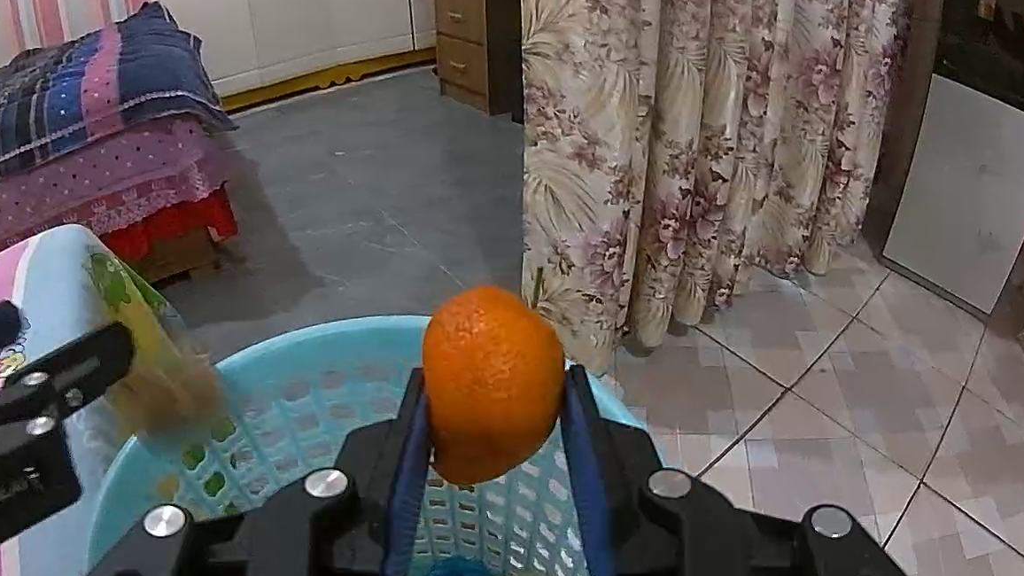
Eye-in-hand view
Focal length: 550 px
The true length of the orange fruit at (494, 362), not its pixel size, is 0.04 meters.
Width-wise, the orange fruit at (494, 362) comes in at 0.03 meters.
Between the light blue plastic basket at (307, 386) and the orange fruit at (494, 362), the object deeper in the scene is the light blue plastic basket.
